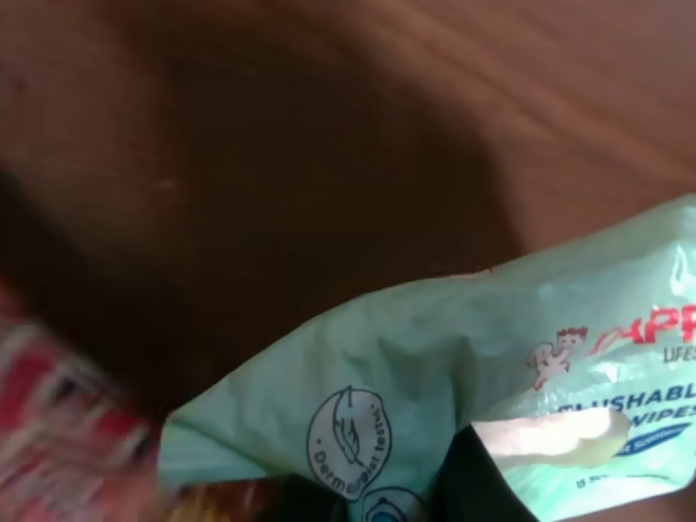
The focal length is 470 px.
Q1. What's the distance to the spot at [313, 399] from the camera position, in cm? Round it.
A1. It's about 7 cm away.

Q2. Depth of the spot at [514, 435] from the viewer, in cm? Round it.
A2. About 9 cm.

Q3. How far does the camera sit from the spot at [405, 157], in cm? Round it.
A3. Estimated at 17 cm.

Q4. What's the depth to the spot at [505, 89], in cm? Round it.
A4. Around 19 cm.

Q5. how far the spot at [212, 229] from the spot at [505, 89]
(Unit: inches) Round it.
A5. About 5 in, straight-line.

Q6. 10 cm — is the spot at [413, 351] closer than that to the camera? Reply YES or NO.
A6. YES

